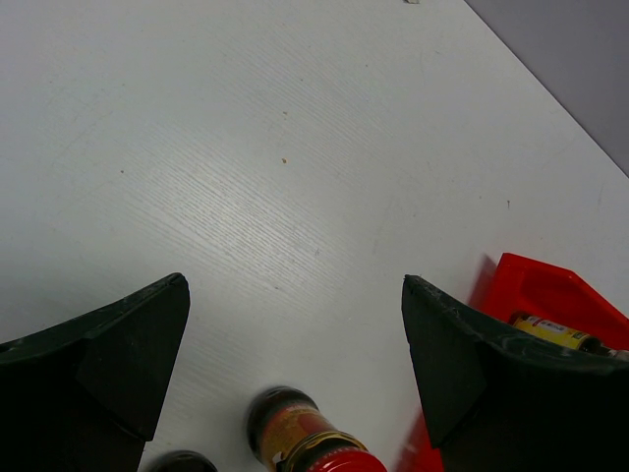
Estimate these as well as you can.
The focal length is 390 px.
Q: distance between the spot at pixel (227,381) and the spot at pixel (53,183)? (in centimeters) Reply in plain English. It comes to 21.1 centimeters.
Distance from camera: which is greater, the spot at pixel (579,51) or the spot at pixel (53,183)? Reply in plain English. The farther one is the spot at pixel (579,51).
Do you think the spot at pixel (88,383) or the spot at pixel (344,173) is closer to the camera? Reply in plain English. The spot at pixel (88,383), it seems.
